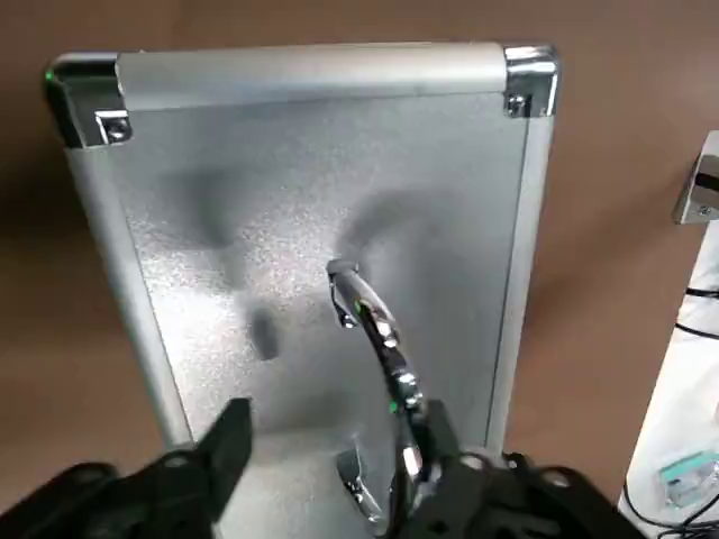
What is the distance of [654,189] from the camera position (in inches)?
13.94

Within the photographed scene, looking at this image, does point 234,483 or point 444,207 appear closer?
point 234,483

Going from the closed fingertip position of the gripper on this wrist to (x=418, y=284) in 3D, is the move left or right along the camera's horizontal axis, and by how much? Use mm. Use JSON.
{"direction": "right", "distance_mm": 30}

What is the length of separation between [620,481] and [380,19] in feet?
1.936

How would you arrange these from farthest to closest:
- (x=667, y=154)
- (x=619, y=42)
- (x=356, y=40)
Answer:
(x=667, y=154) > (x=619, y=42) > (x=356, y=40)

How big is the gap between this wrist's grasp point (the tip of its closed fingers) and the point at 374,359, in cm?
3.1

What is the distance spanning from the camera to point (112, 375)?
0.332 metres

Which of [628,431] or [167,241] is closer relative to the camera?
[167,241]

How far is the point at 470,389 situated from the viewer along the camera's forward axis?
0.641ft

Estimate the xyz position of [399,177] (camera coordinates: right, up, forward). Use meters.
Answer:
(0.013, 0.032, 0.145)

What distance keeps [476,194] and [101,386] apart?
1.061 ft

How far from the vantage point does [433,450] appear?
116 millimetres

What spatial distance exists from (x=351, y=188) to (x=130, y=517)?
105mm

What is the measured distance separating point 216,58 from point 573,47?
265 mm

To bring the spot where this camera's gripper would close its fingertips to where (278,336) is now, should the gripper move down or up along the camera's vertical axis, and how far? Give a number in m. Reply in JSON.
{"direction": "up", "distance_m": 0.028}

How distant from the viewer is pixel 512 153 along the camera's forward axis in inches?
5.82

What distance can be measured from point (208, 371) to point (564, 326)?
0.343 m

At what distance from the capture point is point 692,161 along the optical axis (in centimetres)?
34.9

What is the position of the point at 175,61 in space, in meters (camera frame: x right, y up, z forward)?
(-0.052, 0.060, 0.120)

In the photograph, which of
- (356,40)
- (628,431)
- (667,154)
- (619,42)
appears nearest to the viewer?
(356,40)

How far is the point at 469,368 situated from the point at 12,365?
32.3 cm

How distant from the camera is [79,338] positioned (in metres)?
0.313

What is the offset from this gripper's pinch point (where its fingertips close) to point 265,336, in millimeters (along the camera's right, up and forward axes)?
(-27, 28, 7)

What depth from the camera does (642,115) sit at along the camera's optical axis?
322 mm

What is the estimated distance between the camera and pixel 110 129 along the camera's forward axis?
12.1cm

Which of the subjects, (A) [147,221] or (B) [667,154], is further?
(B) [667,154]

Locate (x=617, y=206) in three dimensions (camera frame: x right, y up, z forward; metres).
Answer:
(0.209, 0.057, 0.354)
